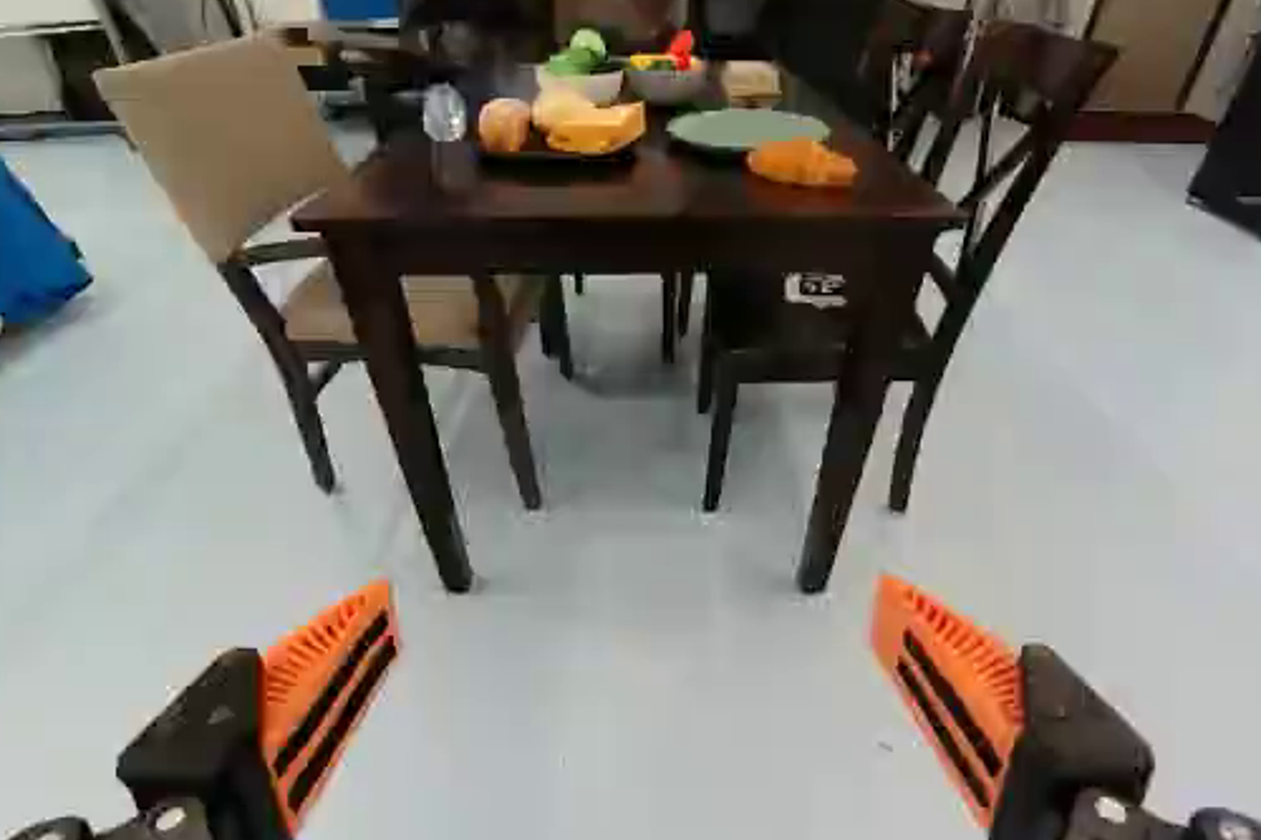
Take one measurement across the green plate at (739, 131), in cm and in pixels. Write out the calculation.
Actual span ≈ 24.7 cm
Endpoints: (669, 131), (828, 131)
Span in pixels = 828 − 669 = 159 px
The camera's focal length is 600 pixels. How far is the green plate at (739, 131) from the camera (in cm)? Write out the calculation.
Depth = focal length × actual span / span in pixels = 600 × 24.7 / 159 = 93.2 cm
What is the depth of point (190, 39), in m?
2.576
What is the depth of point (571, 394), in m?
1.629
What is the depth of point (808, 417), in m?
1.568
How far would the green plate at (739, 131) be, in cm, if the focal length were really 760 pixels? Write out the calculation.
Depth = focal length × actual span / span in pixels = 760 × 24.7 / 159 = 118.1 cm
